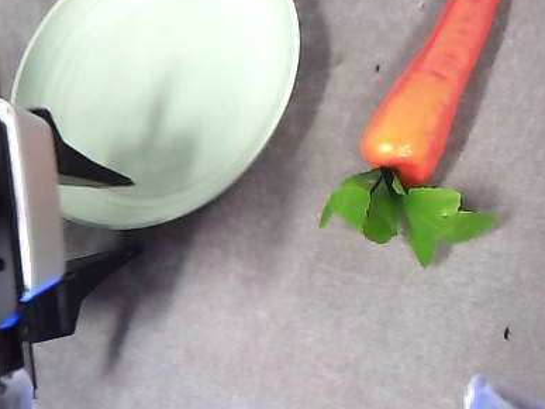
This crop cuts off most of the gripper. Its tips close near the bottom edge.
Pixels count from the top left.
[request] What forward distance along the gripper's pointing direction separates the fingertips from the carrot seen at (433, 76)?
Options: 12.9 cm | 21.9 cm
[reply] 21.9 cm
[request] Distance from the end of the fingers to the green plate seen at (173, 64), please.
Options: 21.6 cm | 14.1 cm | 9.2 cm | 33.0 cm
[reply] 33.0 cm
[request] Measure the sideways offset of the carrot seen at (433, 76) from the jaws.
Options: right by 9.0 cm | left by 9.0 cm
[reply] right by 9.0 cm
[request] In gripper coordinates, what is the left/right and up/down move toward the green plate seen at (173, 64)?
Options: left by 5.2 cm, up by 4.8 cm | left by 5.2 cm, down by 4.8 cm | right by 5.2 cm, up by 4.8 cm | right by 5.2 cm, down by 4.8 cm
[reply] left by 5.2 cm, up by 4.8 cm
